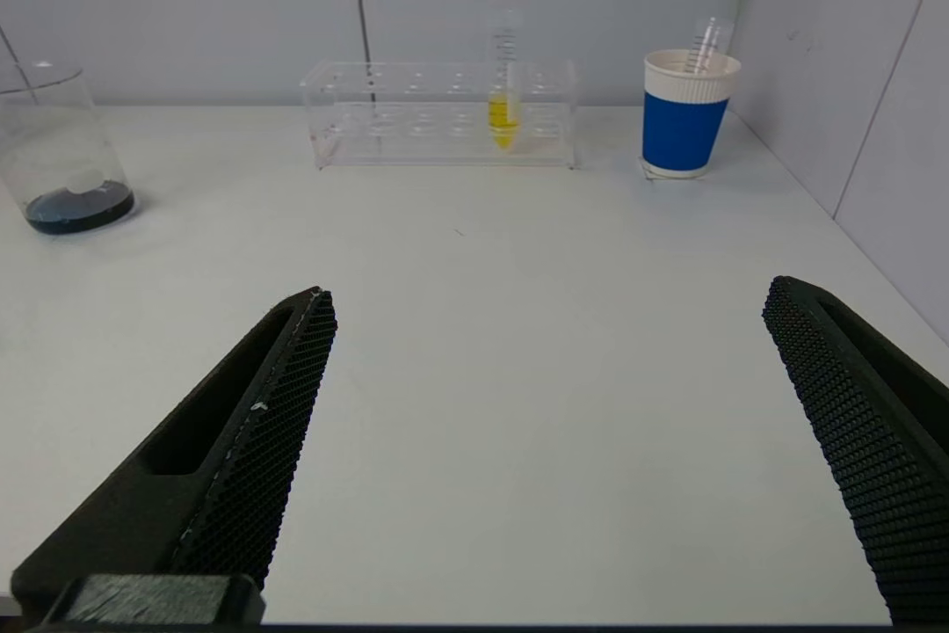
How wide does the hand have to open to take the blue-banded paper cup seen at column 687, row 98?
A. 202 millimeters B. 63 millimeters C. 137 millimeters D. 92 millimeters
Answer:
B. 63 millimeters
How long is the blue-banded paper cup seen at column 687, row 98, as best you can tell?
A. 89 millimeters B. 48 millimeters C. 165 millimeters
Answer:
A. 89 millimeters
